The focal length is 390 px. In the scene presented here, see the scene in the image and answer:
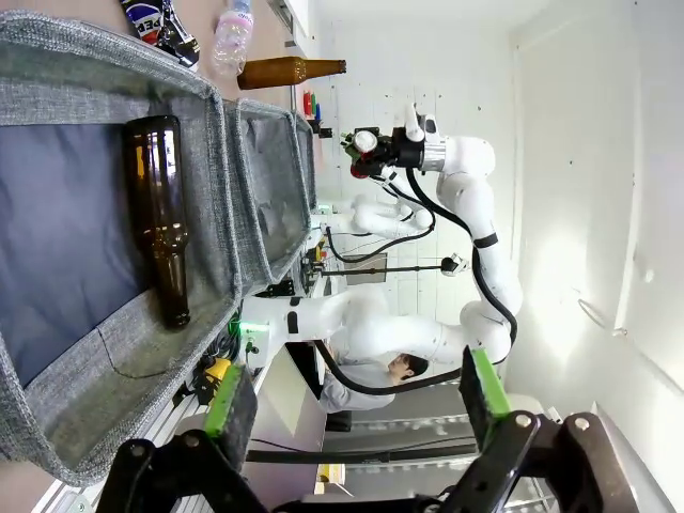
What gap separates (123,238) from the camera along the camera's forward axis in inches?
11.83

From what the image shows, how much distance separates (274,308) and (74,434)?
785 mm

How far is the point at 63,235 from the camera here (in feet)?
0.727

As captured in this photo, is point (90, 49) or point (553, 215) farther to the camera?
point (553, 215)

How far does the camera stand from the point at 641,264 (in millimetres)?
1739

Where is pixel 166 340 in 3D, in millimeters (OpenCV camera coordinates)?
(-162, 72, 327)

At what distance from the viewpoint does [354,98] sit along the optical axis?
326.0 cm

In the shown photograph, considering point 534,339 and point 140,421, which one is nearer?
point 140,421

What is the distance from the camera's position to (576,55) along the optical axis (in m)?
2.008

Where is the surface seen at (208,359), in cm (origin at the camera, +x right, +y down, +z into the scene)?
(-27.9, 20.4, 76.3)

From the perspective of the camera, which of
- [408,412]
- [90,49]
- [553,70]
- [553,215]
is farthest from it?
[408,412]

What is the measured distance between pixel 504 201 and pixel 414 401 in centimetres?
217.3

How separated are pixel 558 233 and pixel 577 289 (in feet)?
1.574

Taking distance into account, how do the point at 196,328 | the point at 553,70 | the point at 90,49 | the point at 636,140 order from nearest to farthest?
the point at 90,49, the point at 196,328, the point at 636,140, the point at 553,70

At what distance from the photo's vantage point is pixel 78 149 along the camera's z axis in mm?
233

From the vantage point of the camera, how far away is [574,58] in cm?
204.3

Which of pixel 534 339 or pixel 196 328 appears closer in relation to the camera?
pixel 196 328

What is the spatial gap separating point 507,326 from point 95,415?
0.820 metres

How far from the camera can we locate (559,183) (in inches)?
101.77

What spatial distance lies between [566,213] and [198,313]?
9.338 feet

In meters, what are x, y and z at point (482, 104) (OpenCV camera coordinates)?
(1.256, -1.413, 3.124)

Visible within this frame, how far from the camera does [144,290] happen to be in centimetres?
33.0

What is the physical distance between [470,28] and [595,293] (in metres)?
2.463
